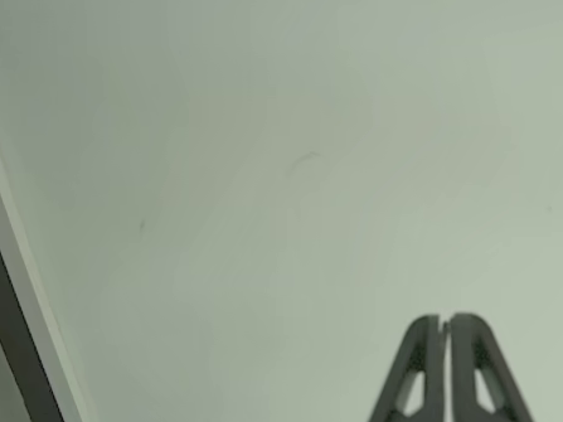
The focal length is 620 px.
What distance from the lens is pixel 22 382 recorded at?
2.614ft

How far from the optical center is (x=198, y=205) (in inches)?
25.98

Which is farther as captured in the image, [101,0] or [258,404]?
[258,404]

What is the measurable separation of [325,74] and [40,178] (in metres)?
0.311

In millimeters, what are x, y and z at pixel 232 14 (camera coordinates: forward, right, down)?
(579, -38, -170)

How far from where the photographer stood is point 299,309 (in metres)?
0.680

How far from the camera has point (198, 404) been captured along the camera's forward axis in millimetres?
764

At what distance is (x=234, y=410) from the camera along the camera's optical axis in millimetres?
755

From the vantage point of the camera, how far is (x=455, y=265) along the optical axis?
0.619 m

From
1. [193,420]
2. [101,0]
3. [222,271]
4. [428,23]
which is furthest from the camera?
[193,420]

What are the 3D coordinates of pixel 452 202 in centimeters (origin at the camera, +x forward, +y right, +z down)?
(59.3, 16.8, -1.1)

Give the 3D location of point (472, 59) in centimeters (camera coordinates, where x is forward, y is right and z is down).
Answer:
(54.1, 17.0, -13.6)

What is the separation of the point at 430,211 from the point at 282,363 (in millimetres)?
254

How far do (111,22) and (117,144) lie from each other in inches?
4.41

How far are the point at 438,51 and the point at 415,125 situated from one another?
0.070m

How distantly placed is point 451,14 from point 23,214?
478 millimetres

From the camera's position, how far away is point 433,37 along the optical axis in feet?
1.779

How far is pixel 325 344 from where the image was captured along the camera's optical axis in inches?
27.21

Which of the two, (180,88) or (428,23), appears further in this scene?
(180,88)

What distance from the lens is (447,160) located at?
0.579 m

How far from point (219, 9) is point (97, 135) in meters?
0.175

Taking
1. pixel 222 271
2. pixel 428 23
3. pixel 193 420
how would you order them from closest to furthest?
pixel 428 23 → pixel 222 271 → pixel 193 420
